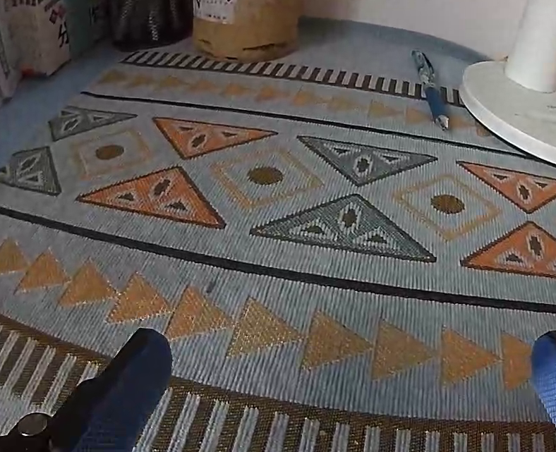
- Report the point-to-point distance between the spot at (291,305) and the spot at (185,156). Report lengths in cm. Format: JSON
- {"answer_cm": 11.9}
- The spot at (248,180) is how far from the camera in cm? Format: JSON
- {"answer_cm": 23.2}
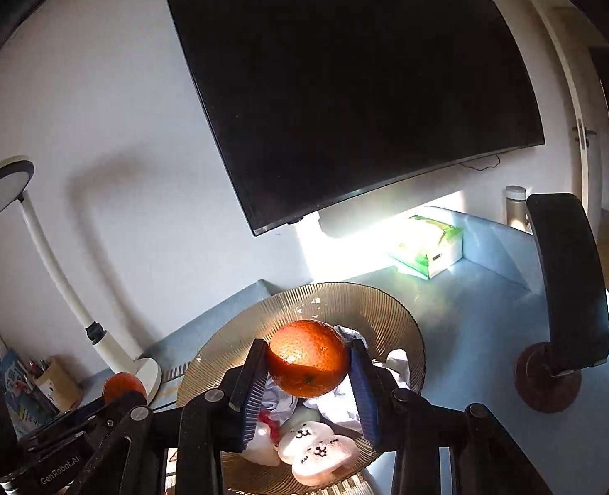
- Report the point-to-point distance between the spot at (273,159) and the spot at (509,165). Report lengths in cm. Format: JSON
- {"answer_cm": 79.1}
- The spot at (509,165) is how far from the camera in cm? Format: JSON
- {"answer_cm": 61.7}
